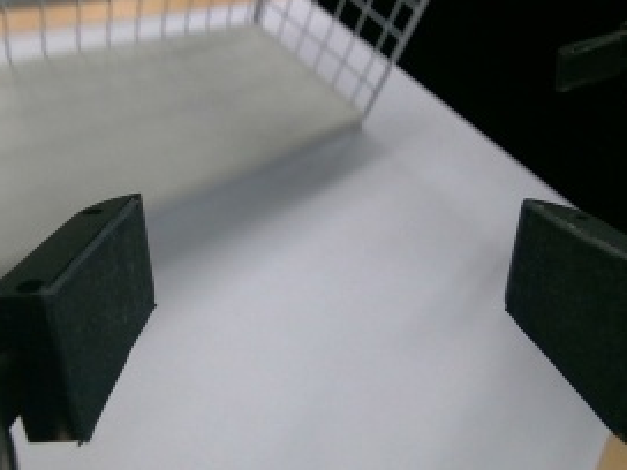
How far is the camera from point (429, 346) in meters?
0.32

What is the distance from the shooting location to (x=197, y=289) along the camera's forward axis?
0.28 m

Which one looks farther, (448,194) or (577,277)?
(448,194)

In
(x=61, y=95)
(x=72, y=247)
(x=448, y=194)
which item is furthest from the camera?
(x=448, y=194)

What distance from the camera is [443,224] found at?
1.328 ft

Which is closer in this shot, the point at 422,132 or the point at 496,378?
the point at 496,378

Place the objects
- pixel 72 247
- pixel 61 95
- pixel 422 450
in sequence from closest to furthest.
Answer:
pixel 72 247, pixel 422 450, pixel 61 95

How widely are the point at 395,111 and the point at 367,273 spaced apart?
0.718ft

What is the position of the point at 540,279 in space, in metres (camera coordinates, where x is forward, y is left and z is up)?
(0.100, -0.045, -0.009)

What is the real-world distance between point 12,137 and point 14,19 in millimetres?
135

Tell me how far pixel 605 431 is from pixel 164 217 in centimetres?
31.2

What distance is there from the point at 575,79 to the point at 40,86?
0.34 m

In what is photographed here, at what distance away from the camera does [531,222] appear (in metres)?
0.10

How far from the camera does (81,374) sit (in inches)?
2.98

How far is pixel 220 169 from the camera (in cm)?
35.2

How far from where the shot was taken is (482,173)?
0.48m

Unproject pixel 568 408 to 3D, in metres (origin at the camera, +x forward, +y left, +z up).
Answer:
(0.325, -0.164, -0.112)

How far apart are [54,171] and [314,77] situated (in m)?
0.27

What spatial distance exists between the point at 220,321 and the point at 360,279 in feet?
0.34

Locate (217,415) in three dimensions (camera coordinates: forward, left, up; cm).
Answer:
(24.1, 4.7, -8.8)

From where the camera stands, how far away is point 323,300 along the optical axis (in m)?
0.31

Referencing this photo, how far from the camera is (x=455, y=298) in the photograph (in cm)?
35.4

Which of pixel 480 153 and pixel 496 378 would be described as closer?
pixel 496 378
